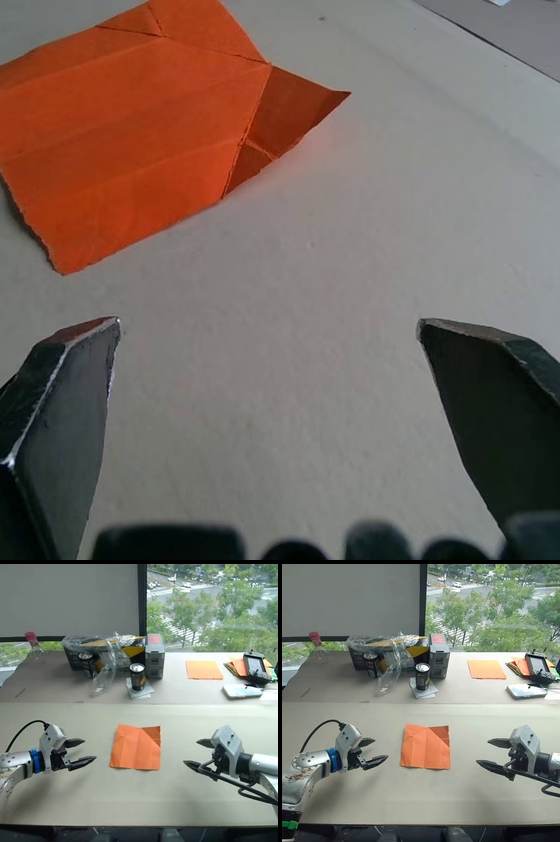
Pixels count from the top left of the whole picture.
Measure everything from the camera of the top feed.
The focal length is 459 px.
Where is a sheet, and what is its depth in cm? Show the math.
Position in the image: (139, 116)
Endpoints: (4, 182), (261, 54)
Span in the image = sqrt((261 - 4)^2 + (182 - 54)^2) = 287 px
True span ≈ 14.4 cm
Distance = focal length * true span / span in the image = 459 * 14.4 / 287 = 23.0 cm
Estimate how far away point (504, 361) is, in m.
0.074
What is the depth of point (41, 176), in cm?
19.7
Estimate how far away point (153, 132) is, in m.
0.210
